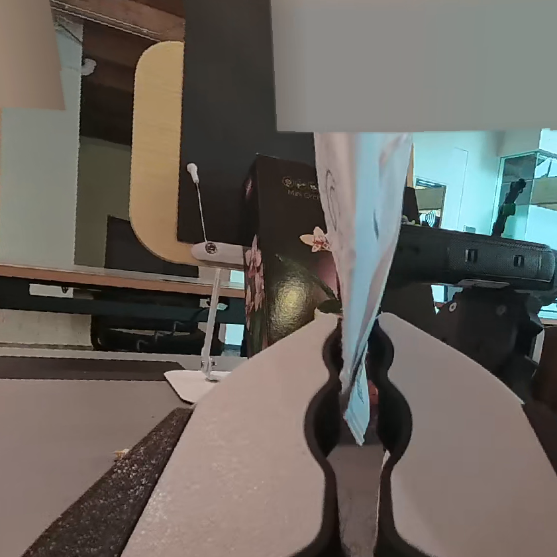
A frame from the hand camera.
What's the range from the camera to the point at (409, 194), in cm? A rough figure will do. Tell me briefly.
The point at (409, 194) has a depth from the camera of 64 centimetres.
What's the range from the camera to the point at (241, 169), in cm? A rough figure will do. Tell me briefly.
The point at (241, 169) has a depth from the camera of 62 centimetres.
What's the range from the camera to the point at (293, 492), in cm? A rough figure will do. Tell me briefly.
The point at (293, 492) has a depth from the camera of 8 centimetres.
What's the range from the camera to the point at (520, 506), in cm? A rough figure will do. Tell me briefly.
The point at (520, 506) has a depth from the camera of 7 centimetres.
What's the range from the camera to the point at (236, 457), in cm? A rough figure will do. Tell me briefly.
The point at (236, 457) has a depth from the camera of 8 centimetres.
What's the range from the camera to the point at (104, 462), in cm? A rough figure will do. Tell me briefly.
The point at (104, 462) has a depth from the camera of 38 centimetres.
